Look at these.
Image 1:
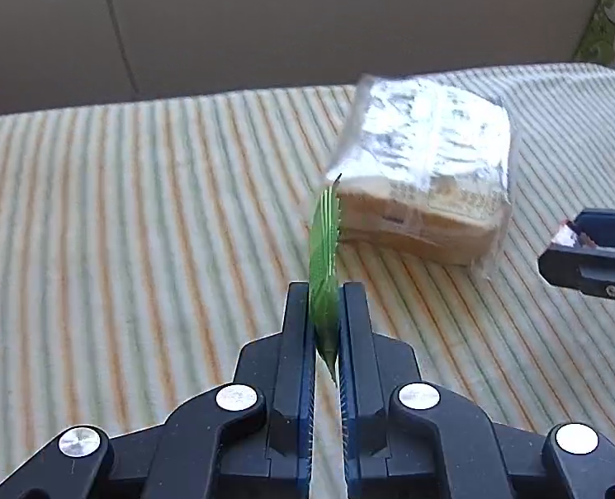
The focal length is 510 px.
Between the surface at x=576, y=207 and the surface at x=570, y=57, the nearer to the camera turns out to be the surface at x=576, y=207.
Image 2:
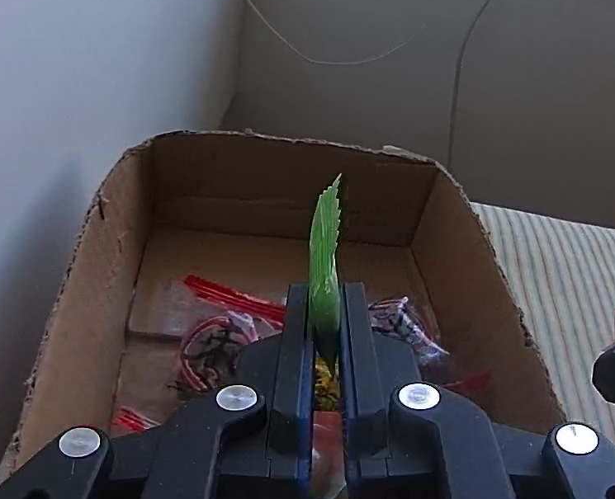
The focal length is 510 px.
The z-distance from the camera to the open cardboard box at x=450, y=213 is 25.3 cm.
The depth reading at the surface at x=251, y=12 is 59.6 cm.
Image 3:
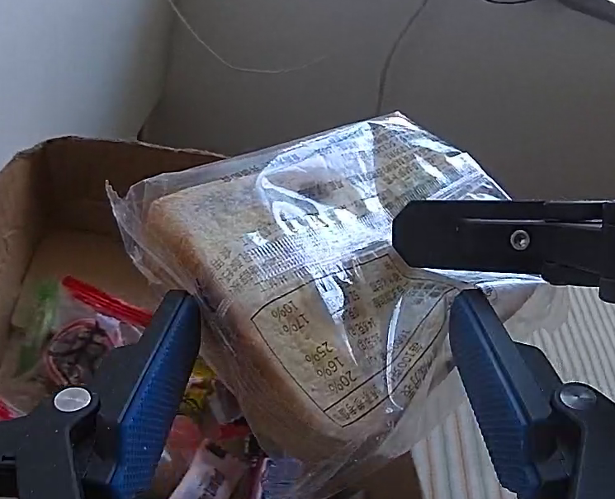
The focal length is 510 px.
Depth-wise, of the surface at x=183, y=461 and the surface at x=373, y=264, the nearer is the surface at x=373, y=264.
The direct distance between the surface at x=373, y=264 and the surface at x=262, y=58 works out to 55.7 cm.
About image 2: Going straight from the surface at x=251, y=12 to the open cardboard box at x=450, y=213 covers 46.8 cm.
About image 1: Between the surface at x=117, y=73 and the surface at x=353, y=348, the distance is 61.5 cm.
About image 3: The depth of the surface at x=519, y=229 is 11.3 cm.
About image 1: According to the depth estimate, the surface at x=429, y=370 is 20.2 cm from the camera.
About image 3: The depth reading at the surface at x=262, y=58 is 62.4 cm.
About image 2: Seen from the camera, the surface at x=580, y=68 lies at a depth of 58.8 cm.
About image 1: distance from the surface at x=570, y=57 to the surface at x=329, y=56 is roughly 55.8 cm
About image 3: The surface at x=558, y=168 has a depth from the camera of 71.6 cm.
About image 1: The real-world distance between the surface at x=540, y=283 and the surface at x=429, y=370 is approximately 8.1 cm.
